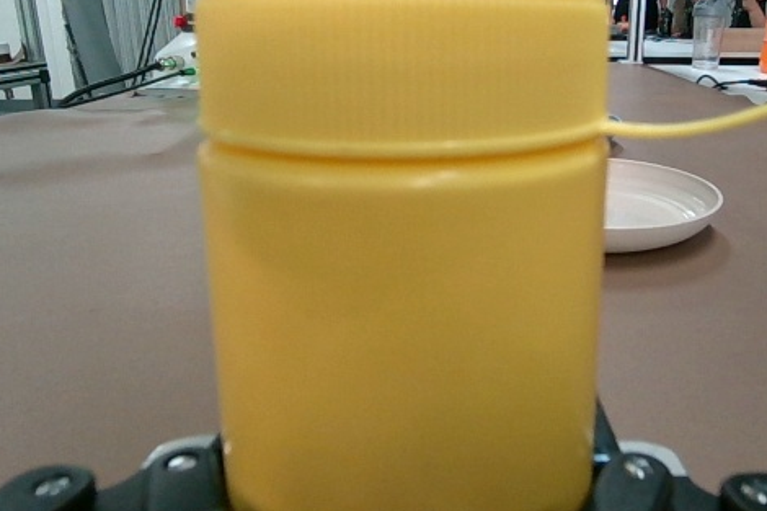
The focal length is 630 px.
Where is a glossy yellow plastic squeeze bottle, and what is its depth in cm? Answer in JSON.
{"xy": [402, 159], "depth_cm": 7.6}
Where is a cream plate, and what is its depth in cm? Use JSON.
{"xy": [656, 208], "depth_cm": 50.4}
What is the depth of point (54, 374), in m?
0.286
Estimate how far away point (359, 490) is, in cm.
8.5
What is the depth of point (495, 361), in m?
0.084
